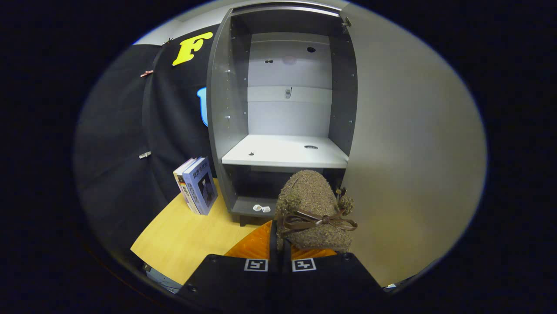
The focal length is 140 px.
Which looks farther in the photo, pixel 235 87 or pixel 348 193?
pixel 235 87

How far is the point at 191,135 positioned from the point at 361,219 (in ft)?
2.790

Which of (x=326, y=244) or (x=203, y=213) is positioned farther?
(x=203, y=213)

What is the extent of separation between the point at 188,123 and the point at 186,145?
0.483ft

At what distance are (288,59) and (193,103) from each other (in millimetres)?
532

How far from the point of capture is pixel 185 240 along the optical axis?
350 millimetres

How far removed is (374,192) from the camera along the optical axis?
207mm

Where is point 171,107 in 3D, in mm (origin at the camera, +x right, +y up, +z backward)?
(-636, 362, -577)

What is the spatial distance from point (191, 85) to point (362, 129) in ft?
2.664

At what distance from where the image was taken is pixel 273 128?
58.3cm

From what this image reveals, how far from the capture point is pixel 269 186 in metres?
0.530

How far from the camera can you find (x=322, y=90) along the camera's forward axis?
48.7cm

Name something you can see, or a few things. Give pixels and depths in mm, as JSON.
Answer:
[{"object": "worktop", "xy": [187, 240], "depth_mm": 357}]

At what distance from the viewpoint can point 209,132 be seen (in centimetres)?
29.0

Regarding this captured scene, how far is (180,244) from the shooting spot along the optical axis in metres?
0.328

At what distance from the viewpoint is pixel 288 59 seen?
425 millimetres

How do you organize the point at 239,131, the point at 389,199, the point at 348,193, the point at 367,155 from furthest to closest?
the point at 239,131
the point at 348,193
the point at 367,155
the point at 389,199

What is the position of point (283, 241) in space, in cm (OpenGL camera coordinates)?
(0.1, -7.3, -9.8)
